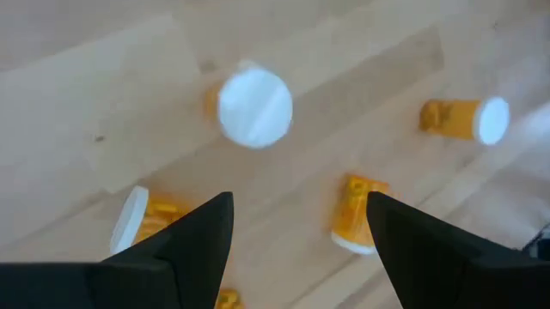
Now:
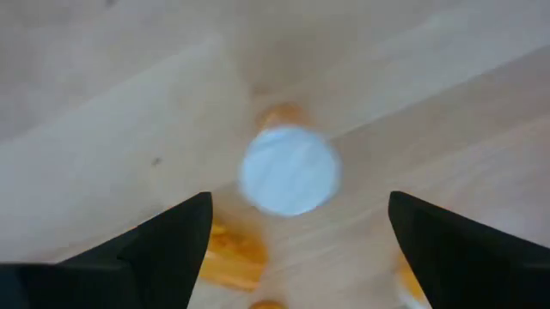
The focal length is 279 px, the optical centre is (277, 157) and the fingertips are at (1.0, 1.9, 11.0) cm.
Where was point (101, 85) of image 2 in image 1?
[39, 54]
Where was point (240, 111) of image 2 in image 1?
[188, 86]
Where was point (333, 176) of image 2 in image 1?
[290, 111]
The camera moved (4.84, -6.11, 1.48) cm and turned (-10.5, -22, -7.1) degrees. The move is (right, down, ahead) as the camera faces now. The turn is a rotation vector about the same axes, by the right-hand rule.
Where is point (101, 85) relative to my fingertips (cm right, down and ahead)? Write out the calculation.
Same point in image 1: (39, 54)
Lens distortion: small
With the camera's turn undone = (39, 54) rotated by (10.5, 22, 7.1) degrees = (187, -1)
Shift in x = 187 - 101 = 86 px
Pixels from centre = 187 - 277 = -90 px
Depth = (focal length · move right - pixels from centre · move ahead) / shift = (279 · 4.84 - (-90) · 1.48) / 86 = (1350.36 - (-133.2)) / 86 = 1483.56 / 86 = 17.3 cm
Right of the camera = (x - centre x) · depth / focal length = (101 - 277) · 17.3 / 279 = -10.9 cm
Down from the camera = (y - centre y) · depth / focal length = (85 - 157) · 17.3 / 279 = -4.5 cm
Offset = (right, down, depth) - fingertips = (-10.9, -4.5, 17.3) - (1.0, 1.9, 11.0) = (-11.9, -6.4, 6.3) cm
Between the fingers? no
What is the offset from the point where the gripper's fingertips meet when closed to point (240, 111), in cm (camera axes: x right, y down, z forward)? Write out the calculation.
Same point in image 1: (188, 86)
Lens distortion: small
With the camera's turn undone = (188, 86) rotated by (10.5, 22, 7.1) degrees = (309, 28)
Shift in y = 28 - 111 = -83 px
Pixels from centre = 28 - 157 = -129 px
Depth = (focal length · move down - pixels from centre · move ahead) / shift = (279 · (-6.11) - (-129) · 1.48) / (-83) = (-1704.69 - (-190.92)) / (-83) = -1513.77 / (-83) = 18.2 cm
Right of the camera = (x - centre x) · depth / focal length = (240 - 277) · 18.2 / 279 = -2.4 cm
Down from the camera = (y - centre y) · depth / focal length = (111 - 157) · 18.2 / 279 = -3.0 cm
Offset = (right, down, depth) - fingertips = (-2.4, -3.0, 18.2) - (1.0, 1.9, 11.0) = (-3.4, -4.9, 7.2) cm
Between the fingers? no
